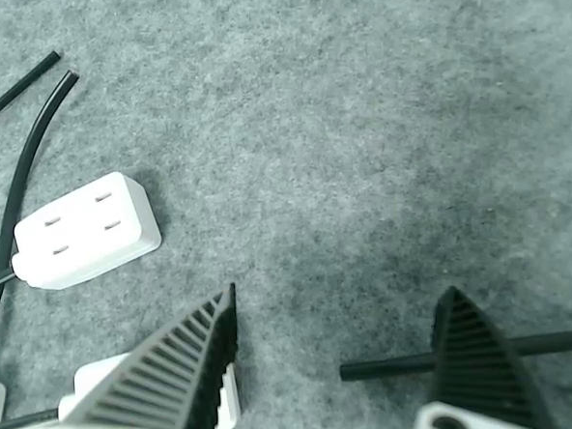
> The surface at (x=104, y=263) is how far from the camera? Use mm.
~165 millimetres
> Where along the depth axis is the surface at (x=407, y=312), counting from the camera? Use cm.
~14.9 centimetres
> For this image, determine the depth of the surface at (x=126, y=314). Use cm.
~17.0 centimetres
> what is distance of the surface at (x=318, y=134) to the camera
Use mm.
~172 millimetres
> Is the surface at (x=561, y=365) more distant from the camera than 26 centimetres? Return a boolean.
false
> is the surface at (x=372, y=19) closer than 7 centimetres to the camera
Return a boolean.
false
